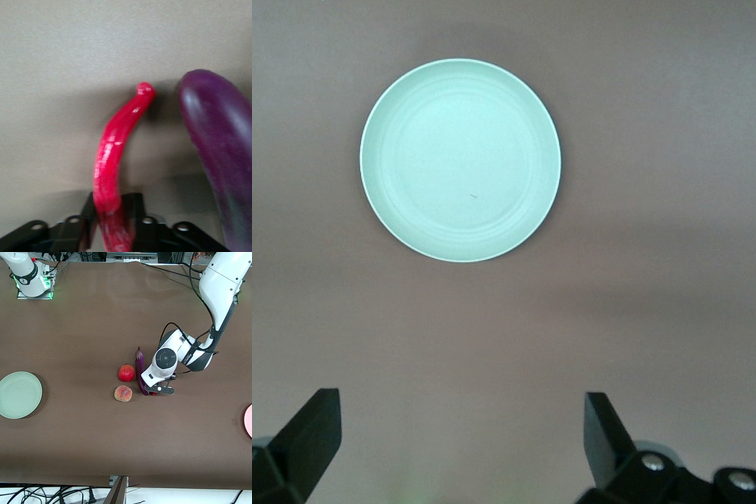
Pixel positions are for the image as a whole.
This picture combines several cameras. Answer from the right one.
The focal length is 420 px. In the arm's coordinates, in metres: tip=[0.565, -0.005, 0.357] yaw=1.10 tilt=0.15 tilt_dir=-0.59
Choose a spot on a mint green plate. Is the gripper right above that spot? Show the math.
Mint green plate: at (459, 161)
Spot straight below the gripper: (486, 223)
Offset right in the image ≈ -0.030 m
Offset up in the image ≈ 0.074 m
Image right, in the arm's axes = (cos(yaw), sin(yaw)) = (cos(1.10), sin(1.10)) = (0.454, 0.891)
Image up, in the arm's axes = (-sin(yaw), cos(yaw)) = (-0.891, 0.454)
Move = offset right * image right + offset up * image up = -0.030 * (0.454, 0.891) + 0.074 * (-0.891, 0.454) = (-0.080, 0.007) m
Target = tip + move = (0.565, -0.005) + (-0.080, 0.007) = (0.485, 0.002) m
Distance to move = sqrt((-0.080)^2 + 0.007^2) = 0.080 m
Lined up (within 0.02 m)? 0.080 >= 0.02, so no
